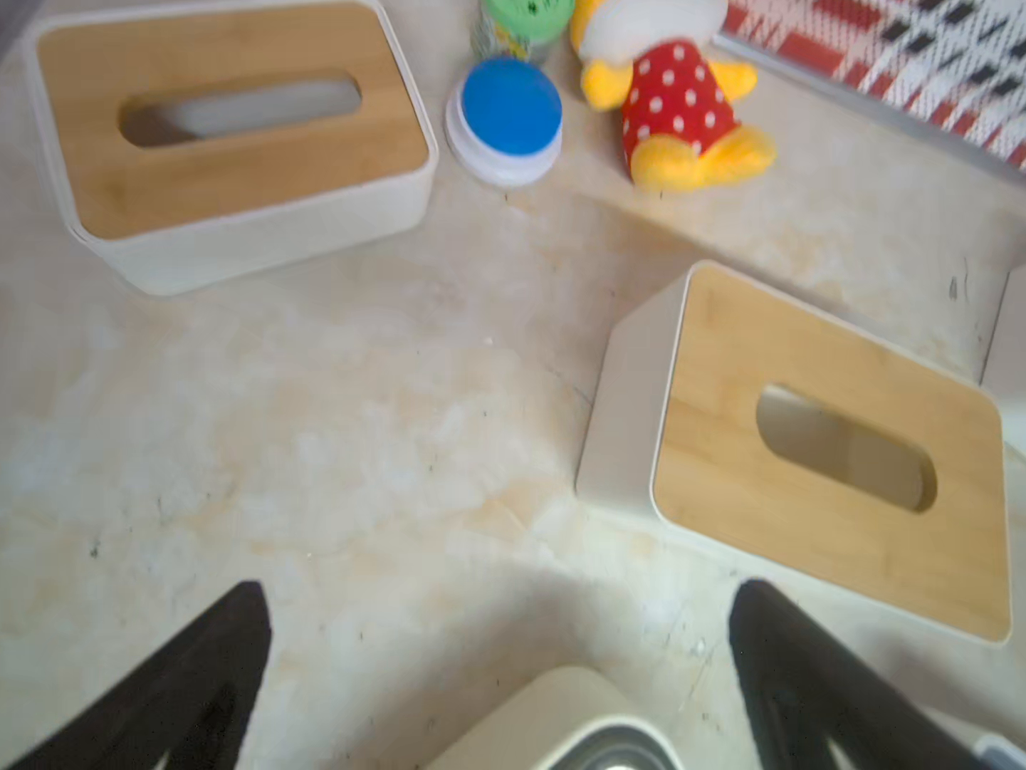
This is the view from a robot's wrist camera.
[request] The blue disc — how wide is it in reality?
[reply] ~0.071 m
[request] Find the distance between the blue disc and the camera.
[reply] ~0.333 m
